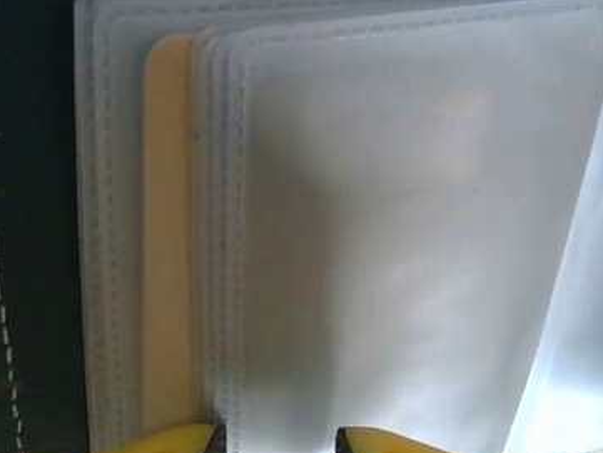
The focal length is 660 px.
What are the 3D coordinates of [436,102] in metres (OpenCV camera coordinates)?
(0.016, -0.015, 0.080)

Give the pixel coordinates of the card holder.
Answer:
(4, 194)

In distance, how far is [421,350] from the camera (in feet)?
0.332

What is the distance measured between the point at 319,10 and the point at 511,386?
8.0 centimetres

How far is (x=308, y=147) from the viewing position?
75mm

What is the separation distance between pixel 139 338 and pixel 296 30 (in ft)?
0.137

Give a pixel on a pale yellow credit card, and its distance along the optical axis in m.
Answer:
(166, 244), 0.075 m

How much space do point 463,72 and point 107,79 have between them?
42mm

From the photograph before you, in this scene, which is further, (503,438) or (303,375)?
(503,438)

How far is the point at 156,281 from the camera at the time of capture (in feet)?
0.251

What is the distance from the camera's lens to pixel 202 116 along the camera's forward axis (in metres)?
0.068

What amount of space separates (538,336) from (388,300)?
40mm

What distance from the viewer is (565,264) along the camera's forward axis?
11.1cm

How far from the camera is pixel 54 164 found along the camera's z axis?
70 millimetres

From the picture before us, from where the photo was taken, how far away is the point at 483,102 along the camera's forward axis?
0.084m

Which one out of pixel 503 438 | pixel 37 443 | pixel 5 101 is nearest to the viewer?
pixel 5 101

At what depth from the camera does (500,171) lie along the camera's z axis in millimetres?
91

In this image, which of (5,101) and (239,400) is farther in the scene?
(239,400)

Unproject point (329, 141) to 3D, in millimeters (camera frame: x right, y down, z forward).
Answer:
(3, -10, 75)
